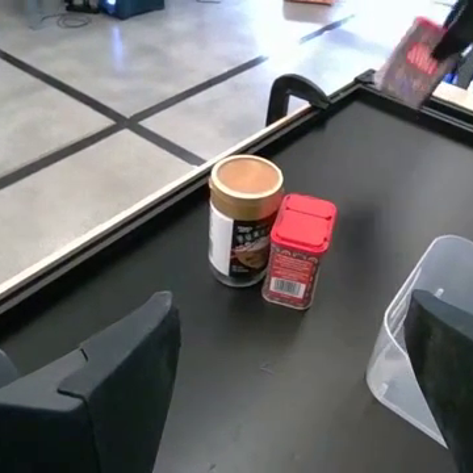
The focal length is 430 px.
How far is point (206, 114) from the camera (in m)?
2.311
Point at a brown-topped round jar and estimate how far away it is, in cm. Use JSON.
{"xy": [245, 217], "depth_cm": 37.1}
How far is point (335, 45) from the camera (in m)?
3.278
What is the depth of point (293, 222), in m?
0.385
